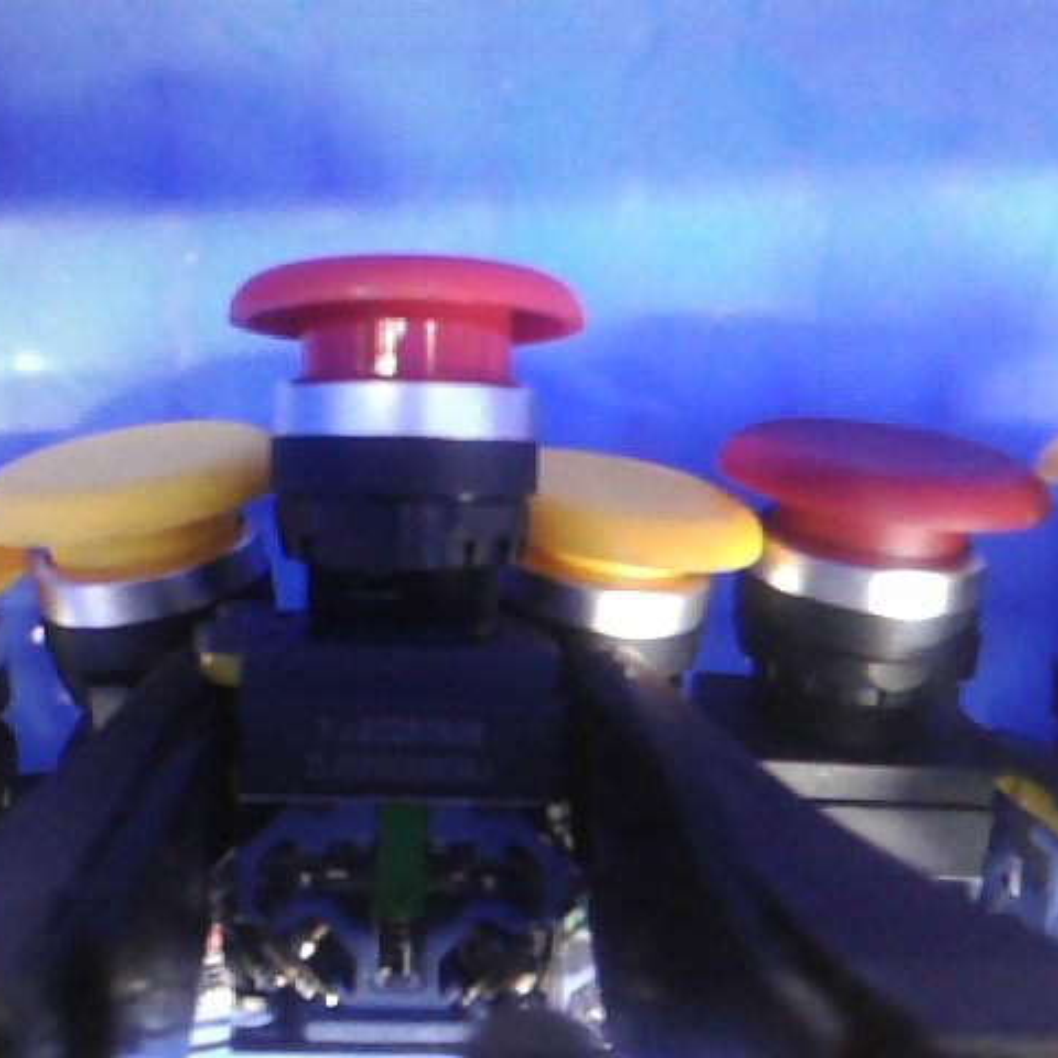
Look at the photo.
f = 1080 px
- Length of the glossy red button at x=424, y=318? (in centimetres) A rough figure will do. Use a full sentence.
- At full length, the glossy red button at x=424, y=318 measures close to 4 cm.
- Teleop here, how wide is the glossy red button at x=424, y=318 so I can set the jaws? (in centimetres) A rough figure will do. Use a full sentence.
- Width-wise, the glossy red button at x=424, y=318 comes in at 1 cm.
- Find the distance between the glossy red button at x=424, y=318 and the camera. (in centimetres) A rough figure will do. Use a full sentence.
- In camera coordinates, the glossy red button at x=424, y=318 has a depth of 10 cm.
